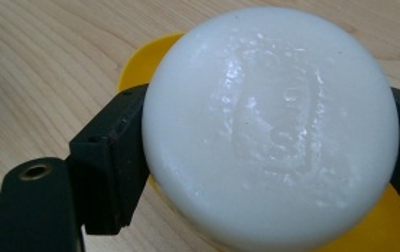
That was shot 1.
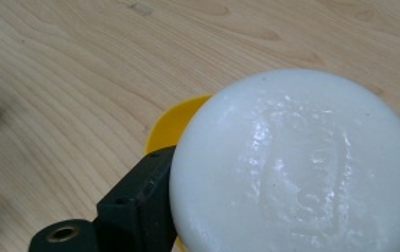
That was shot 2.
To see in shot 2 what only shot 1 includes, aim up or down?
down
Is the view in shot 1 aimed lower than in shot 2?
yes
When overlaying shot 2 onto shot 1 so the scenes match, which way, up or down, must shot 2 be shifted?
up
